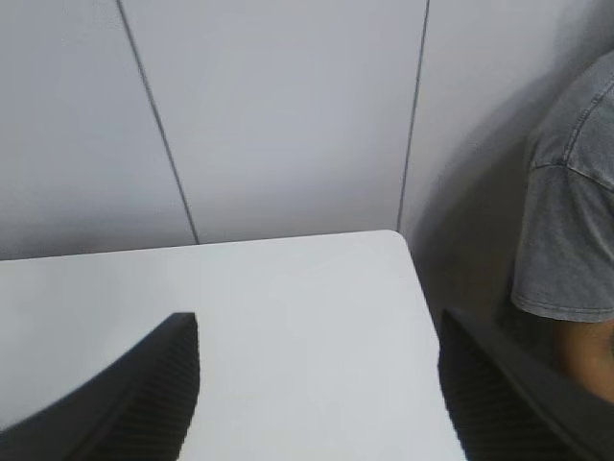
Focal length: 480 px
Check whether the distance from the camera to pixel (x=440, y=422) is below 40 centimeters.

Nope.

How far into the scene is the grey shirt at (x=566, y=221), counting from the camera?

60.8 centimeters.

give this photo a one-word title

tabletop

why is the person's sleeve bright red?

it isn't red, it's grey

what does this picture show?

an empty white tabletop against pale grey panels, with two dark gripper fingers in front and part of a person in a grey short-sleeved shirt on the right.

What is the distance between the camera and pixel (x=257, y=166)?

71.8 centimeters.

